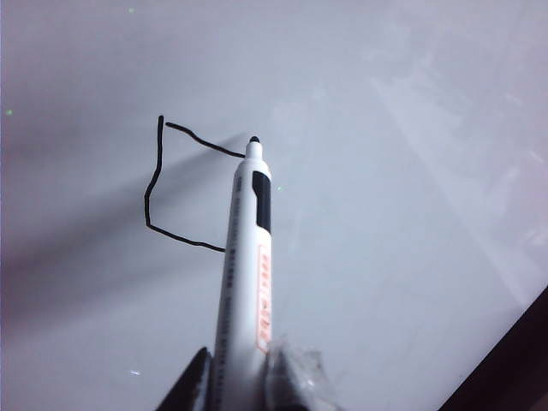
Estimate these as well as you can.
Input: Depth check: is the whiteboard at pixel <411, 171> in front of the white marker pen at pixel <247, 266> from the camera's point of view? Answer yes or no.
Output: No.
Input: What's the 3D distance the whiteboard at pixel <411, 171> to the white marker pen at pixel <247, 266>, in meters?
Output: About 0.112 m.
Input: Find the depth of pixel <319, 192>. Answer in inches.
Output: About 7.8 in.
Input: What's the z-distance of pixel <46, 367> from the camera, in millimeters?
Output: About 302 mm.
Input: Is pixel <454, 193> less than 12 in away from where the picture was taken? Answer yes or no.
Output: Yes.
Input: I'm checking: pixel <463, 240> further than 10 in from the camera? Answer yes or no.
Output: No.
